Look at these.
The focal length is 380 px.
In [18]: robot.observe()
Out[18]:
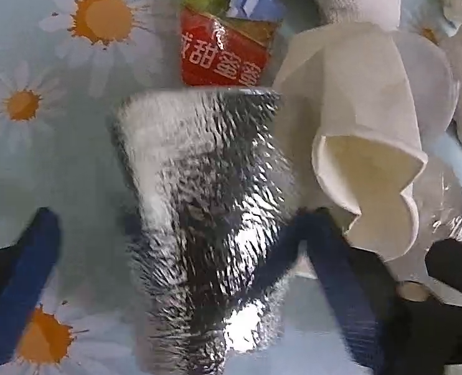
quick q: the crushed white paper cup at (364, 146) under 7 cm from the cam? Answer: Nope
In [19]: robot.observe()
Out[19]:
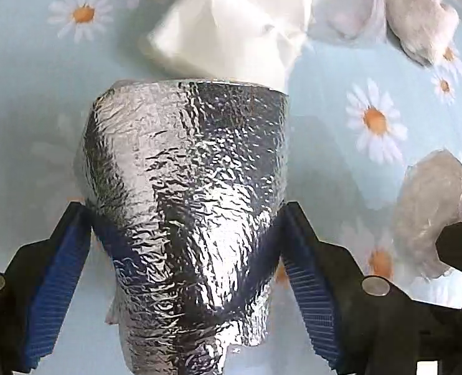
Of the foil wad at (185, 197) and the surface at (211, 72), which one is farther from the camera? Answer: The surface at (211, 72)
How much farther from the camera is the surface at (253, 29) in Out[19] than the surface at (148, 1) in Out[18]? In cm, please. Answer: 2.5 cm
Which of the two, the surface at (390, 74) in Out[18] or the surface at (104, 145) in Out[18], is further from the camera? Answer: The surface at (104, 145) in Out[18]
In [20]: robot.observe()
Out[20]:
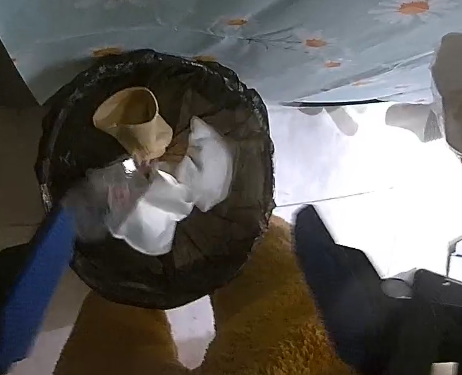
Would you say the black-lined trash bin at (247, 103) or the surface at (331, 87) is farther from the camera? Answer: The surface at (331, 87)
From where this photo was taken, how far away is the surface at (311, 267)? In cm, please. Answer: Around 10.2 cm
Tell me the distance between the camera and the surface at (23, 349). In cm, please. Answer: Around 7.5 cm
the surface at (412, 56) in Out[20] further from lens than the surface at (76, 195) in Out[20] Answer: Nope
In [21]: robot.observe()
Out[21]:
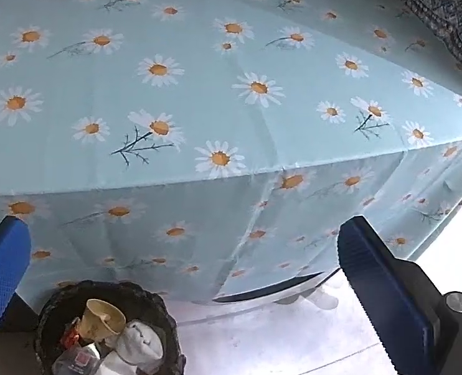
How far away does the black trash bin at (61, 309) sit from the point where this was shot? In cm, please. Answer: Around 59.9 cm
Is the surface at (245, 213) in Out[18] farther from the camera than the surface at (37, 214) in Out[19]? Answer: Nope
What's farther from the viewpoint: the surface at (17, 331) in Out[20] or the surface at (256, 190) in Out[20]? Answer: The surface at (256, 190) in Out[20]
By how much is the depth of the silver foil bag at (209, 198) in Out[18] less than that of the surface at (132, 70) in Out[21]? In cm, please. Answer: 35.8 cm
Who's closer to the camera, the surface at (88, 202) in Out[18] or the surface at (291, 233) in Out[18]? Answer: The surface at (291, 233) in Out[18]
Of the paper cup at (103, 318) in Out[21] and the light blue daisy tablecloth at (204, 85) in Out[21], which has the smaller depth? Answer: The light blue daisy tablecloth
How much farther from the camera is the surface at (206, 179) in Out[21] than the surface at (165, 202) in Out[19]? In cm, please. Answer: 30.6 cm
